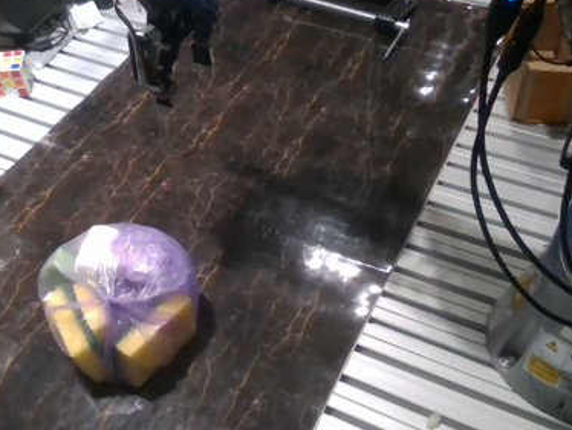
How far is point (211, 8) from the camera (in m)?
0.817
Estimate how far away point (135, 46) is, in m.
0.729
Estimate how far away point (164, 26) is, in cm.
74.0
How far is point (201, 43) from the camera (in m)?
0.840
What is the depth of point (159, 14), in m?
0.728
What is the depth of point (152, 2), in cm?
71.9
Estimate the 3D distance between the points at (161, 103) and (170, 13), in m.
0.103
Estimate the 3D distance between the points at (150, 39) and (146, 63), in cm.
2.8
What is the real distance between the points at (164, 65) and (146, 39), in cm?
4.7
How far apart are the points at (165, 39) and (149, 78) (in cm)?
4.7
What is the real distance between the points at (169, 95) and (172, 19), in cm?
8.6
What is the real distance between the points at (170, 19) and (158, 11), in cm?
2.2
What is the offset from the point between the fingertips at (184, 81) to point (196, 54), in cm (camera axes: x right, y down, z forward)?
1.2, -3.8, 2.1
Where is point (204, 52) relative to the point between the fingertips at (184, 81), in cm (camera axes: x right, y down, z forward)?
2.2, -3.8, 1.3
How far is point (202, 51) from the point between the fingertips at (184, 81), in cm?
4.6
